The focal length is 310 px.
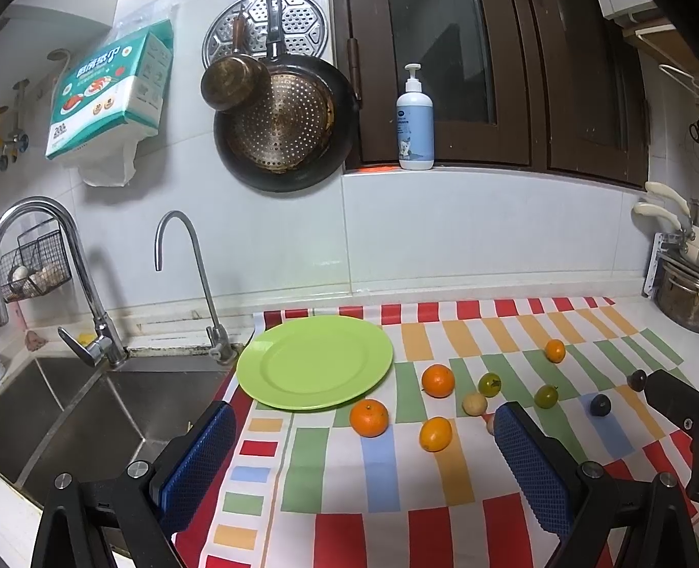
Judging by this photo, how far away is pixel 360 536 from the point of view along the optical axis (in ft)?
0.637

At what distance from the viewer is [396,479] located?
0.246 m

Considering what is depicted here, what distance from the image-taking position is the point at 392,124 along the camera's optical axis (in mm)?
503

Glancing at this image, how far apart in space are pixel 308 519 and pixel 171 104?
62.2 cm

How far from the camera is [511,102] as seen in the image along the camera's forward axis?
0.474m

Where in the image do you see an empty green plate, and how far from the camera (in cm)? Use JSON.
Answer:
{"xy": [315, 362], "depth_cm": 43.0}

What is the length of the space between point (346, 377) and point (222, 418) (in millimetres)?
314

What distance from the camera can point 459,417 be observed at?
310 millimetres

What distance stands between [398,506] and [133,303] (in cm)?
63.6

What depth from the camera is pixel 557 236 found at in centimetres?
50.2

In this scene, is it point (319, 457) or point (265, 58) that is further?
point (265, 58)

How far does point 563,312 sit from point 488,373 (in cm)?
29.0

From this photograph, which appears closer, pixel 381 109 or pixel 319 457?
pixel 319 457

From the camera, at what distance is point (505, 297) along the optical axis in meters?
0.531

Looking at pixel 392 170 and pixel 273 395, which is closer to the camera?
pixel 273 395

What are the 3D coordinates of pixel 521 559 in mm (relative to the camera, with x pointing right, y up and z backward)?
(133, -212, -144)

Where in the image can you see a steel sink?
(63,417)

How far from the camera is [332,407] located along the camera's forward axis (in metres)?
0.348

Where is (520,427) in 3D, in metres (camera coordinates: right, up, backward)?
(0.054, -0.044, -0.081)
